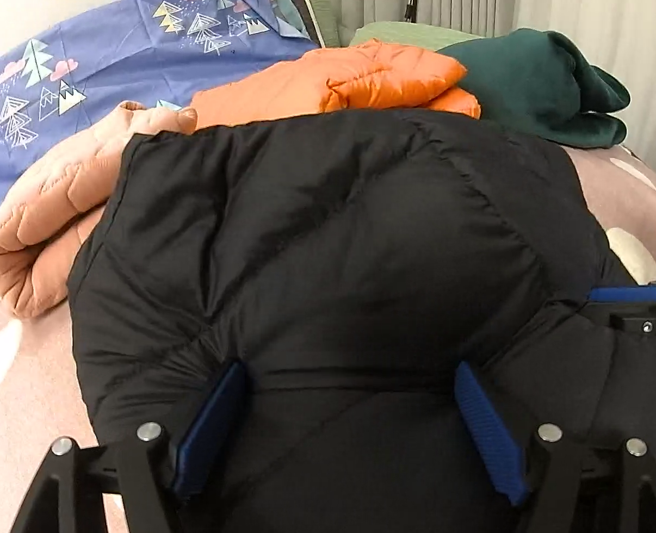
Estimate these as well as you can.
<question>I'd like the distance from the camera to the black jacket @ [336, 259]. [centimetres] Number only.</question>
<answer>11.4</answer>
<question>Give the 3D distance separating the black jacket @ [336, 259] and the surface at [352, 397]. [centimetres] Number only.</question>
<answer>4.7</answer>
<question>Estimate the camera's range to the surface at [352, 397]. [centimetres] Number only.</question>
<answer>10.3</answer>
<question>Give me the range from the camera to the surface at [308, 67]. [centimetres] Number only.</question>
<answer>26.2</answer>
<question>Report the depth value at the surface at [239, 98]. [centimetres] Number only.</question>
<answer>30.1</answer>
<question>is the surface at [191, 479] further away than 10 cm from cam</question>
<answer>no</answer>
